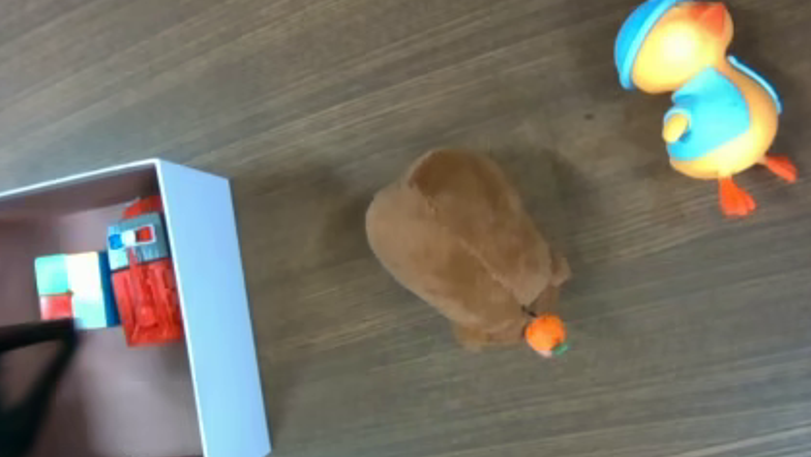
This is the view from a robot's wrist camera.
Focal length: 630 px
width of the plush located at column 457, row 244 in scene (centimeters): 10.2
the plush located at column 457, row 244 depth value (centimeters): 31.3
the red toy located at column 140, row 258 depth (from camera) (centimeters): 37.4
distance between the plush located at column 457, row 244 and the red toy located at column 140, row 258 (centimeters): 18.9
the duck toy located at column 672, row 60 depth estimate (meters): 0.323
